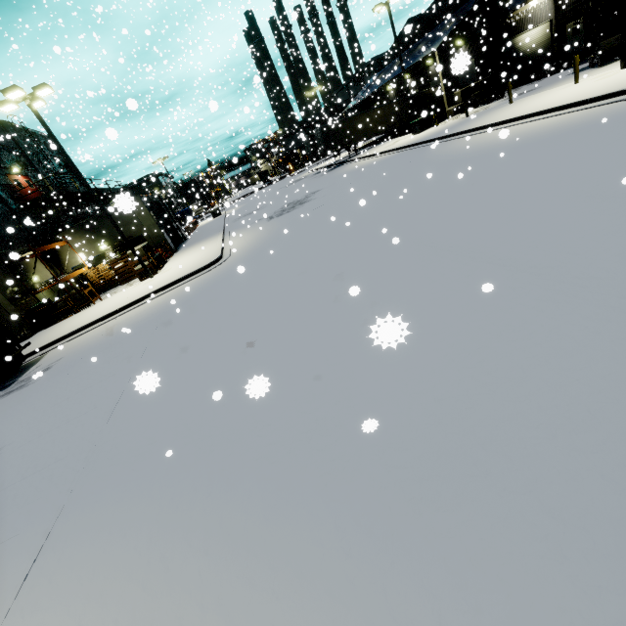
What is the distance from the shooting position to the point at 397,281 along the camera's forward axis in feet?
19.9

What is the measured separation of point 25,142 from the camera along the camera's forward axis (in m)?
28.9

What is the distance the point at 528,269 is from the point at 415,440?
332 cm

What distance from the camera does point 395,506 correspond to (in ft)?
8.63

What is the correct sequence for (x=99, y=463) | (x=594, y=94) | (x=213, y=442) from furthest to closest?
1. (x=594, y=94)
2. (x=99, y=463)
3. (x=213, y=442)

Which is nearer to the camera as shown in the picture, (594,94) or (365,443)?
(365,443)

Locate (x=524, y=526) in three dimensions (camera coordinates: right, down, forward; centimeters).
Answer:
(147, 148, 217)

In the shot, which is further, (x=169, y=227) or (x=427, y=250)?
(x=169, y=227)

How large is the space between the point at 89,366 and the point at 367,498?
1006cm

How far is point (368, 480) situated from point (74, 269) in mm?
29743

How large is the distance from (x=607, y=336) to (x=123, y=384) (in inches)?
337

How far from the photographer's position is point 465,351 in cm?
379

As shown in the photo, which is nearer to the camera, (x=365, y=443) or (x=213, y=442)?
(x=365, y=443)

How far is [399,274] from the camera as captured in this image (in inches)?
248

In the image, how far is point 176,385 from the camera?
614 cm

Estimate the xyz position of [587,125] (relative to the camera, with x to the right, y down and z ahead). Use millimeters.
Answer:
(8553, -5839, 9758)

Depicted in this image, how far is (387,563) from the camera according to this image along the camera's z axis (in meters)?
2.32

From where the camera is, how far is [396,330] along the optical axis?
115cm

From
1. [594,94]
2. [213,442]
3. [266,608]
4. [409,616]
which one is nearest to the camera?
[409,616]

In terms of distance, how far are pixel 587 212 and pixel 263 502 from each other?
6.71 metres

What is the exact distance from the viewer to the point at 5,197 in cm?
2223

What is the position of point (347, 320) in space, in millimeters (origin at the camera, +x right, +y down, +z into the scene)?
(621, 131, 5598)

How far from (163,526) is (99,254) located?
2727cm
